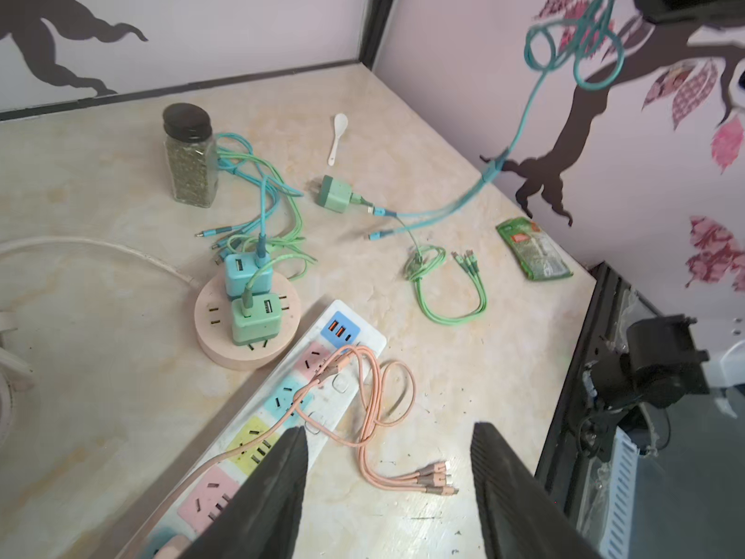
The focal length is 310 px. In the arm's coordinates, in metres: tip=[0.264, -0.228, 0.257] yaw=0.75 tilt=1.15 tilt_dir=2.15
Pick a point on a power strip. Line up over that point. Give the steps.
Power strip: pixel (340, 329)
Going straight down, the gripper lands at: (286, 498)
Offset right in the image: about 0.029 m
Offset up in the image: about 0.144 m
Image right, in the arm's axes = (cos(yaw), sin(yaw)) = (cos(0.75), sin(0.75)) = (0.732, 0.682)
Image up, in the arm's axes = (-sin(yaw), cos(yaw)) = (-0.682, 0.732)
Move = offset right * image right + offset up * image up = 0.029 * (0.732, 0.682) + 0.144 * (-0.682, 0.732) = (-0.077, 0.125) m
New position = tip + move = (0.264, -0.228) + (-0.077, 0.125) = (0.187, -0.103) m
Length of the move = sqrt((-0.077)^2 + 0.125^2) = 0.147 m
Already lined up (within 0.02 m)? 0.147 >= 0.02, so no
